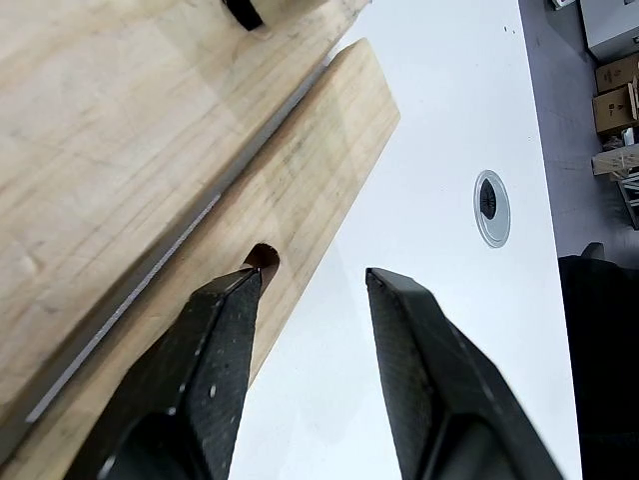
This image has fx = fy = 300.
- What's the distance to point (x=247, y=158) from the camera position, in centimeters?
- 10.8 centimeters
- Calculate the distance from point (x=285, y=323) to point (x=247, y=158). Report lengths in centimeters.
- 6.1 centimeters
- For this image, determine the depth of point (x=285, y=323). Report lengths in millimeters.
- 111 millimeters
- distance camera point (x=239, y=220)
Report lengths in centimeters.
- 9.7 centimeters
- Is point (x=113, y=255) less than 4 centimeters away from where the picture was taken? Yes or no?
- no
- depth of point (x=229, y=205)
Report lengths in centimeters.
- 9.5 centimeters
